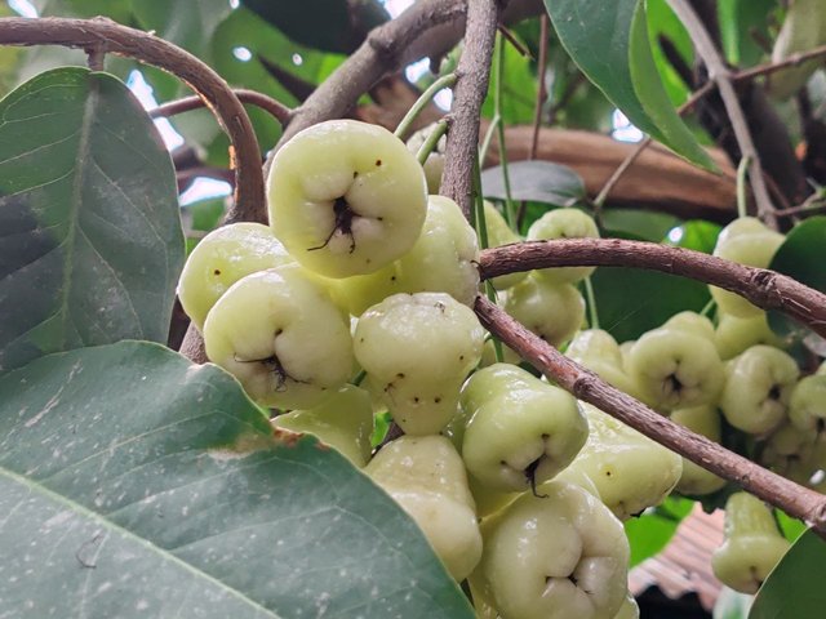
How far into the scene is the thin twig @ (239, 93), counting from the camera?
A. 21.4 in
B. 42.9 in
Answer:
A
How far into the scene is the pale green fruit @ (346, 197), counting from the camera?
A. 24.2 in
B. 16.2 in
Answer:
B
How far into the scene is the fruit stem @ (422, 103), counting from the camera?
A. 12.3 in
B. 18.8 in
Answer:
B
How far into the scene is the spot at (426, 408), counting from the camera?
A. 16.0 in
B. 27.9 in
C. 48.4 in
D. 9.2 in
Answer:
A
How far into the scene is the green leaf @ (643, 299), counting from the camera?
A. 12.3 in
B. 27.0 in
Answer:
B
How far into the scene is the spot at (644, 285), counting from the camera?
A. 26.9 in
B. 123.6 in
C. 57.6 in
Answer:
A
